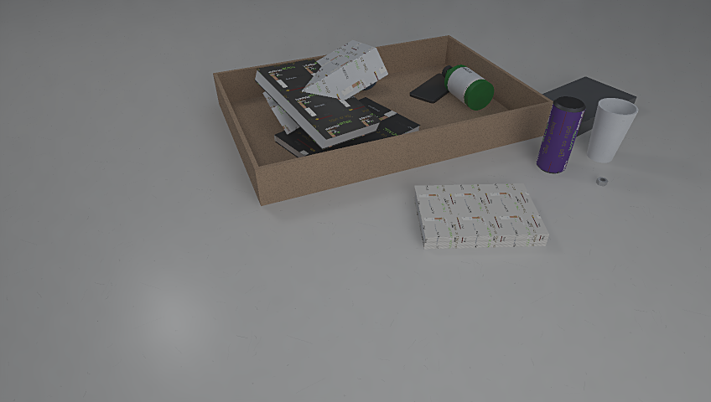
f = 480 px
Which of the phone located at [431, 90] and the book located at [478, 216] is at the greater distance from the camera?
(A) the book (B) the phone
B
Report the depth difference of the bottle located at [468, 86] with respect to the can located at [560, 134].
(A) 32.2 cm (B) 20.7 cm
B
Taking depth into account, what's the distance between the can located at [560, 134] and the phone located at [431, 90]?
(A) 61.3 cm (B) 37.7 cm
B
Depth estimate for the surface at [263, 144], please.
(A) 96.6 cm (B) 346.4 cm (C) 226.3 cm (D) 147.8 cm
A
Out of the surface at [351, 94] and the surface at [232, 102], which one is the farther away?
(A) the surface at [232, 102] (B) the surface at [351, 94]
A
The surface at [375, 90] is how far from the camera?
(A) 74.7 cm (B) 115.4 cm
B
how far away is the surface at [403, 37] from the camera in this shot
(A) 320.3 cm (B) 143.2 cm (C) 214.2 cm
B
please estimate depth for the surface at [438, 132]
(A) 388.7 cm (B) 87.7 cm (C) 184.7 cm (D) 818.2 cm
B
